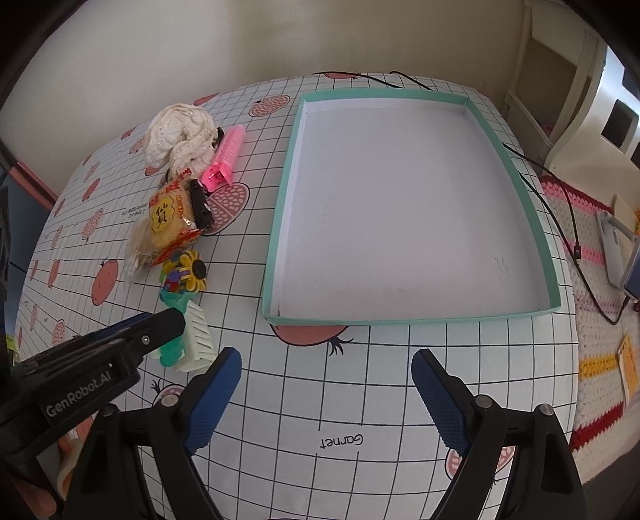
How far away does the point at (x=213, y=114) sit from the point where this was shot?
approx. 0.334 m
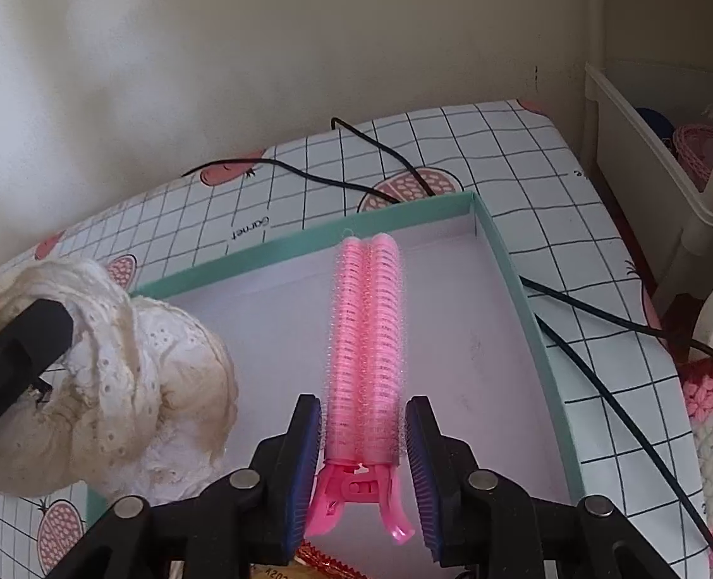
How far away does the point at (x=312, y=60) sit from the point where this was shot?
approx. 0.324 m
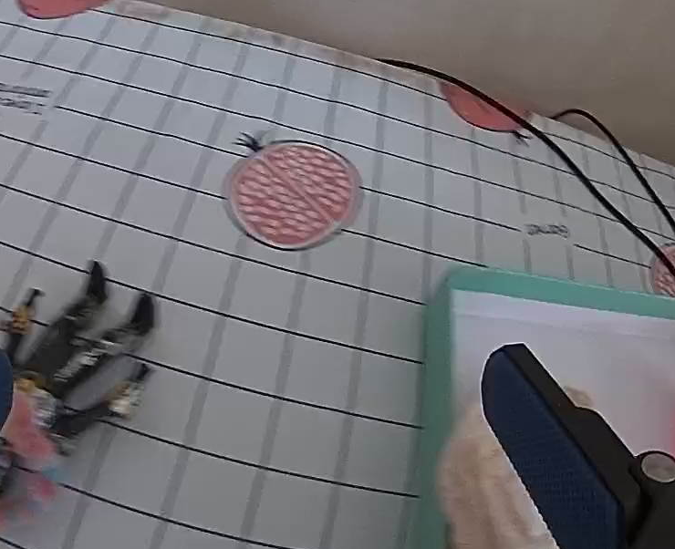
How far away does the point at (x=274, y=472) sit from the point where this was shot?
approx. 0.202 m
